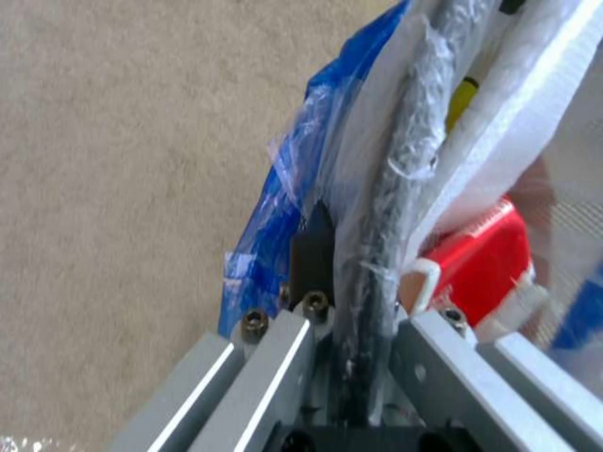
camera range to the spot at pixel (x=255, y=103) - 49.1 centimeters
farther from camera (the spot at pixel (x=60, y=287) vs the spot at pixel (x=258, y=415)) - the spot at pixel (x=60, y=287)
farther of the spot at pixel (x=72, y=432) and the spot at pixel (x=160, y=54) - the spot at pixel (x=160, y=54)
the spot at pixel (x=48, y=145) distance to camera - 35.7 centimeters
